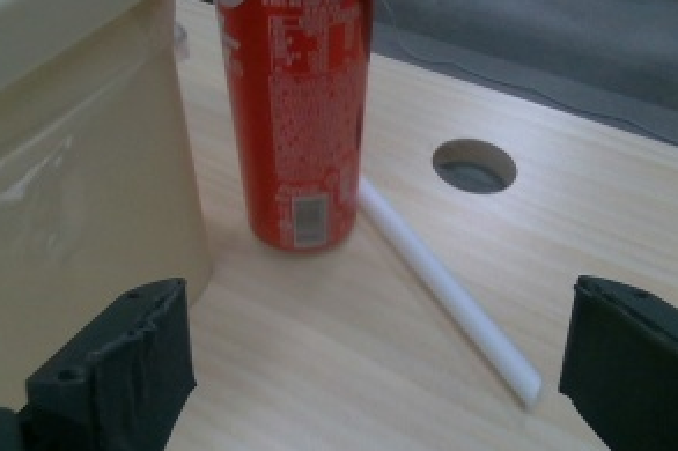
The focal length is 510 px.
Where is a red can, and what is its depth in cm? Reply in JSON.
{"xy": [295, 31], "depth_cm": 16.1}
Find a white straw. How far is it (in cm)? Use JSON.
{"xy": [496, 345], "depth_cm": 21.6}
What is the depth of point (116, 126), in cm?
14.3
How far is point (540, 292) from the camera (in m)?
0.243
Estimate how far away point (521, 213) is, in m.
0.275
